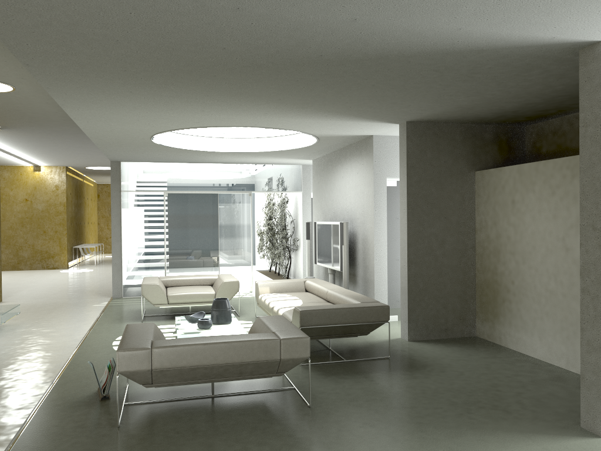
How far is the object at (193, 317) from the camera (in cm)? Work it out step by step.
Opposite edges: (186, 319), (205, 314)
Actual span ≈ 25.8 cm
Span in the image = √((205 − 186)² + (319 − 314)²) = 20 px
Focal length ≈ 520 px
Depth = focal length × actual span ÷ span in the image = 520 × 25.8 ÷ 20 = 670.8 cm
